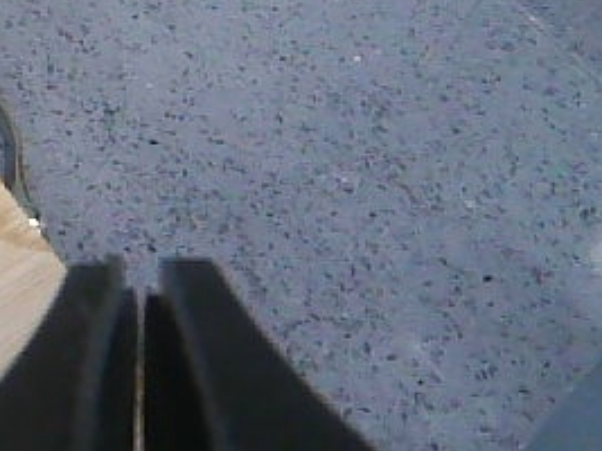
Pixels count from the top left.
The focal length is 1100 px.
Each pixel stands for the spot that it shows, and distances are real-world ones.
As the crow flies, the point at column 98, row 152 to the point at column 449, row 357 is 4.7 inches.
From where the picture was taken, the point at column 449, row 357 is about 13.4 inches away.
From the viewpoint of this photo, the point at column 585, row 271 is 14.8 inches away.
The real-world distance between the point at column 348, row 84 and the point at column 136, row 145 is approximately 3.2 inches.
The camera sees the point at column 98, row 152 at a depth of 12.9 inches.
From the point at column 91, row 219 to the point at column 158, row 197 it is 0.9 inches.
